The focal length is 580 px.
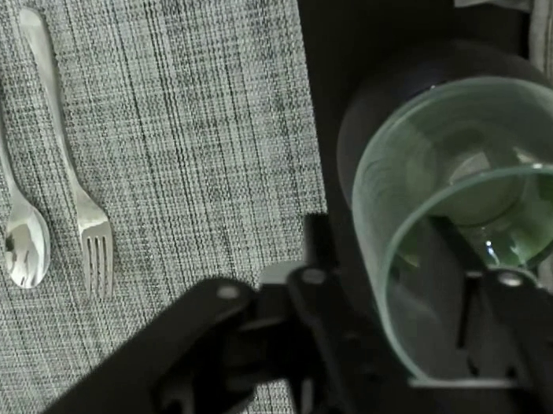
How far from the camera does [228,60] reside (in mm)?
328

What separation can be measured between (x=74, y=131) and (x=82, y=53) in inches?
1.91

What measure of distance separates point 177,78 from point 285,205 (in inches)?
3.95

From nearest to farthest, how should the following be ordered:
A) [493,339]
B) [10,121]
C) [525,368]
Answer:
[525,368] → [493,339] → [10,121]

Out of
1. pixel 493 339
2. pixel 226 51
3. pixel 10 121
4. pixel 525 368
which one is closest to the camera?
pixel 525 368

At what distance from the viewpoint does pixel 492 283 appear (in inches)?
5.04

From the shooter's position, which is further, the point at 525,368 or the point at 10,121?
the point at 10,121

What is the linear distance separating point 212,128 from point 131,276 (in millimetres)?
119

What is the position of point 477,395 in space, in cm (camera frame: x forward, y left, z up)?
(9.5, -3.3, -3.1)

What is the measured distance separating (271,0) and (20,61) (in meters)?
0.16

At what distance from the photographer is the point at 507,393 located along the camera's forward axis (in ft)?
0.32

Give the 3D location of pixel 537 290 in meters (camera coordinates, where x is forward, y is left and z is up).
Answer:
(0.127, -0.057, -0.018)

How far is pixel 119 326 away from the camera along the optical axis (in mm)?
404

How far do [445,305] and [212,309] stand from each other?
0.07 m

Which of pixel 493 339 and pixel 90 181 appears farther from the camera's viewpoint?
pixel 90 181

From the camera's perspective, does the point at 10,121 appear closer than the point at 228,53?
No

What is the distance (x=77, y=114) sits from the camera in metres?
0.35

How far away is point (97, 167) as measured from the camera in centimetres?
36.3

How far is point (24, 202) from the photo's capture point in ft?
1.22

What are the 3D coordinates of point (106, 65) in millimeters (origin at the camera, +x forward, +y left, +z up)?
(339, 101, 84)

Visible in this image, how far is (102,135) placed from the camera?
1.164 ft

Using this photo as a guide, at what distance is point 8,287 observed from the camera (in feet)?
1.32

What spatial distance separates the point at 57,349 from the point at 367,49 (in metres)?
0.30
